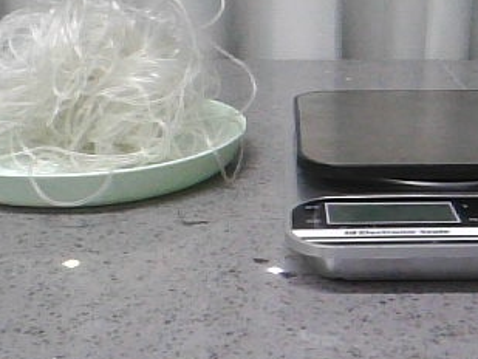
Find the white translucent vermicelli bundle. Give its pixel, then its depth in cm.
(53, 90), 41.1 cm
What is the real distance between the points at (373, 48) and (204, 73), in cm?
19.3
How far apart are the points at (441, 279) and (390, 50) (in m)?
0.58
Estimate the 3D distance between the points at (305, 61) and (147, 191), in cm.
42.5
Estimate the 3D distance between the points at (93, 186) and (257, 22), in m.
0.49
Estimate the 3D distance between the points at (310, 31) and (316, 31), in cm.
0.6
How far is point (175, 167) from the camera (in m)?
0.39
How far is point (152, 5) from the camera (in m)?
0.81
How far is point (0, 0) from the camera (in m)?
0.81
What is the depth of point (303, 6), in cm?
74.9
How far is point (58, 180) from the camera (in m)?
0.36
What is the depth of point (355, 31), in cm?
82.7
